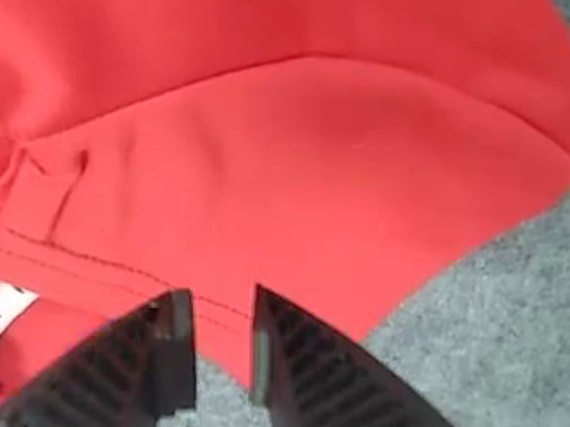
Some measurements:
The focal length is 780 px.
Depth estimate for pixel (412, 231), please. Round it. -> 19 centimetres
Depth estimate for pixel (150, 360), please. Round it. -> 11 centimetres
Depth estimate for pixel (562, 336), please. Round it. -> 21 centimetres
